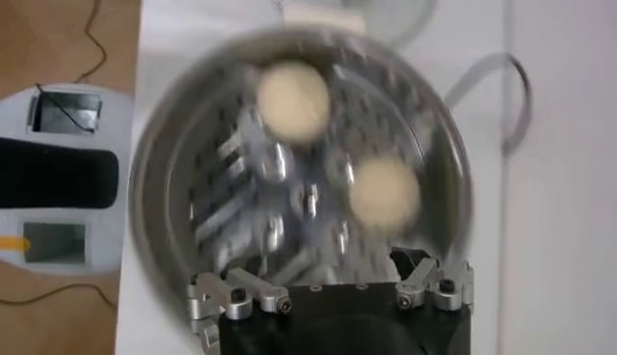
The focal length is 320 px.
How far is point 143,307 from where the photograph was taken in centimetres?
44.9

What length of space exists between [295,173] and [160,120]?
0.476ft

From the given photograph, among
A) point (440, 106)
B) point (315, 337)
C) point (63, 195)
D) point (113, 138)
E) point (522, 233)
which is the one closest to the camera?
point (315, 337)

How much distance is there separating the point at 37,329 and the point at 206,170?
1.180 m

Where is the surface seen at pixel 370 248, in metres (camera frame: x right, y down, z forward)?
(0.065, 0.071, 0.347)

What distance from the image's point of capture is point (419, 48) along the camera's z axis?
0.484 metres

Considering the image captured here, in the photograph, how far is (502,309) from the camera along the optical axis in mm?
493

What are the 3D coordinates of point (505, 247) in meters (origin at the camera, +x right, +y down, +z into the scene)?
(0.304, 0.100, 0.493)

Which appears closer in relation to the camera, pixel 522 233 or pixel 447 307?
pixel 447 307

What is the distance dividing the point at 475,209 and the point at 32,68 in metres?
1.505

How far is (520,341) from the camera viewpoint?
0.493 m

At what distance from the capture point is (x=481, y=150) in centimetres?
49.2

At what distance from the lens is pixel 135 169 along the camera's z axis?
0.266 m

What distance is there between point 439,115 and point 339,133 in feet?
0.349

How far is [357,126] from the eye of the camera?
1.121ft

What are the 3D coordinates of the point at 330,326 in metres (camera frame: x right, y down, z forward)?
(0.008, 0.059, 0.132)

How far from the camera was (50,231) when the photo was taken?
2.952 feet

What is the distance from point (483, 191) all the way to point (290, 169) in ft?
1.061

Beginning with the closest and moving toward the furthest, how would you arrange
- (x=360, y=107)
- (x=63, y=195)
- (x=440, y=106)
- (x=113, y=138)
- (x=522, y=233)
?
(x=440, y=106) < (x=360, y=107) < (x=522, y=233) < (x=63, y=195) < (x=113, y=138)

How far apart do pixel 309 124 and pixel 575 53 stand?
1.612ft

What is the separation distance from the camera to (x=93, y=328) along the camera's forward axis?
1.070m

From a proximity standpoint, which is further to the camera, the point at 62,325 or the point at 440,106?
the point at 62,325

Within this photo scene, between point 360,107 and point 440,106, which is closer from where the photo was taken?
point 440,106
